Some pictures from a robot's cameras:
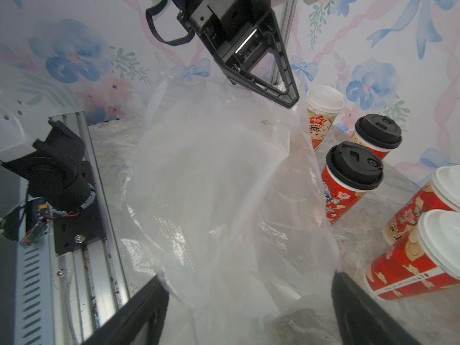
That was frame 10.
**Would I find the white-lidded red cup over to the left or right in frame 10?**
Right

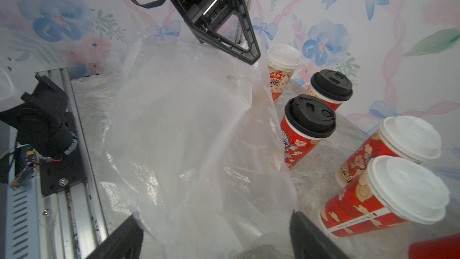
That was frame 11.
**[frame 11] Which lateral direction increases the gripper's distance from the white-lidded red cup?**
Left

